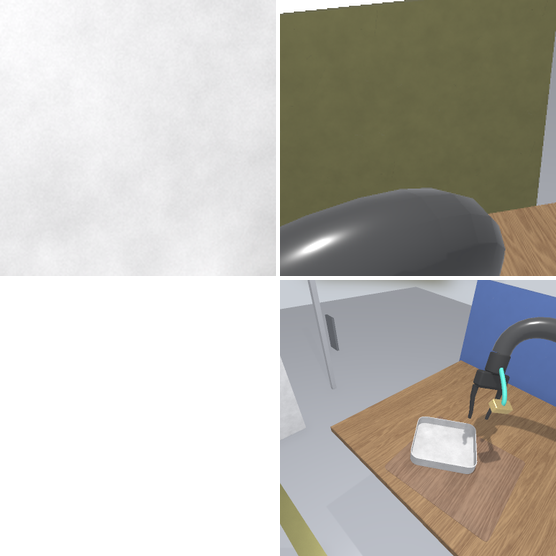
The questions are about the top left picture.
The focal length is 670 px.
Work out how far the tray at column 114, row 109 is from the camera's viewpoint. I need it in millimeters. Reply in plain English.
The tray at column 114, row 109 appears at a camera distance of 264 millimeters.

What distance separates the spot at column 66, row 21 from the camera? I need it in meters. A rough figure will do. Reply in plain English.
From where the picture was taken, the spot at column 66, row 21 is about 0.24 meters away.

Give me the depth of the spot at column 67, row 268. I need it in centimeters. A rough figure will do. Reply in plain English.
The z-distance from the camera to the spot at column 67, row 268 is 28 centimeters.

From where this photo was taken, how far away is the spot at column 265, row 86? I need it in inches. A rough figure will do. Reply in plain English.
The depth of the spot at column 265, row 86 is 11 inches.

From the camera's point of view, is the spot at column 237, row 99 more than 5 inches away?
yes

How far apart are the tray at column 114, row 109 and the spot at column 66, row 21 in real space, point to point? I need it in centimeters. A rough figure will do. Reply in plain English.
Going straight from the tray at column 114, row 109 to the spot at column 66, row 21 covers 4 centimeters.

